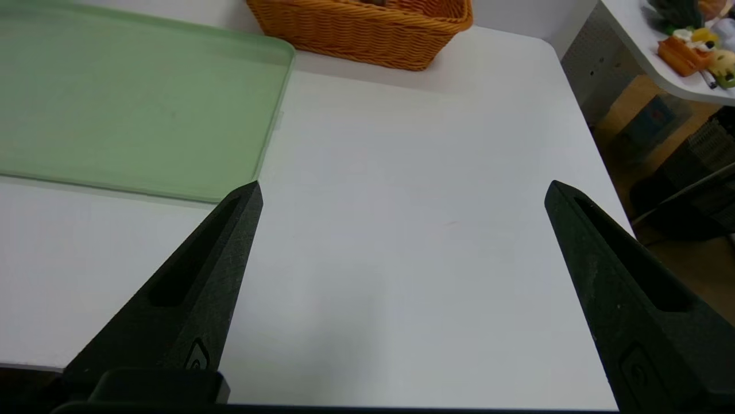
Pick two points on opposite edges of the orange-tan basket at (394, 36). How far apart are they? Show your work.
Physical size ≈ 23.8 cm
Edge pixels: (267, 35), (453, 35)
Size in the image = 453 - 267 = 186 px
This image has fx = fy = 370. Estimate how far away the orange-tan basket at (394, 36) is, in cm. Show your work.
Distance from the camera = focal length · physical size / size in the image = 370 · 23.8 / 186 = 47.3 cm
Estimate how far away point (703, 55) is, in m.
0.620
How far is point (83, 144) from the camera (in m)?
0.352
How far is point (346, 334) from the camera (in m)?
0.290
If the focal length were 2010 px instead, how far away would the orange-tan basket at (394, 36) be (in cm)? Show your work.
Distance from the camera = focal length · physical size / size in the image = 2010 · 23.8 / 186 = 257.2 cm
